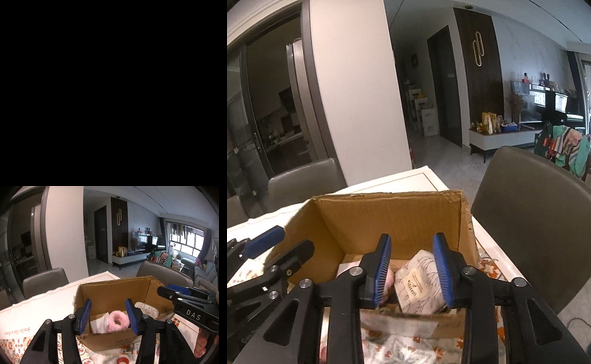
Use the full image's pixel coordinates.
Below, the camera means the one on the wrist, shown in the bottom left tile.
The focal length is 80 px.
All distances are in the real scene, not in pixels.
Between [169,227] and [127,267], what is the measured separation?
3.927 m

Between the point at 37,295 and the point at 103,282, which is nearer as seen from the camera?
the point at 103,282

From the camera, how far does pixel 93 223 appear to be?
2910 millimetres

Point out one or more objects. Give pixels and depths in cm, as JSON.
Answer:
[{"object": "brown cardboard box", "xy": [113, 291], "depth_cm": 25.5}, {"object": "folded white cloth", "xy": [100, 323], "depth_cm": 25.3}]

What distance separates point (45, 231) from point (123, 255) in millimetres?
2031

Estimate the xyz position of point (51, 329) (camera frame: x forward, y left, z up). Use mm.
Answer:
(54, 53, -46)

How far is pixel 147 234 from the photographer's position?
2.940 metres

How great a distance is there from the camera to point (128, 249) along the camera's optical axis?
2794 millimetres

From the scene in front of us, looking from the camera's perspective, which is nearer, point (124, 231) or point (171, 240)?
point (124, 231)

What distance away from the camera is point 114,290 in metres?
0.253

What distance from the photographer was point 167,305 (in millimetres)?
183

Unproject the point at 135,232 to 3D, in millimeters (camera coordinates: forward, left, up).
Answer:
(2646, -1000, 1746)

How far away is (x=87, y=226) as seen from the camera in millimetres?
3265

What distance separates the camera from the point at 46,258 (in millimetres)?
979

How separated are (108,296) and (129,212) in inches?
122.37

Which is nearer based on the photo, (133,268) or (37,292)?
(37,292)

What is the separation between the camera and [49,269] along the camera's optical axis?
3.511 feet

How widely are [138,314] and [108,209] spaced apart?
2.884 m
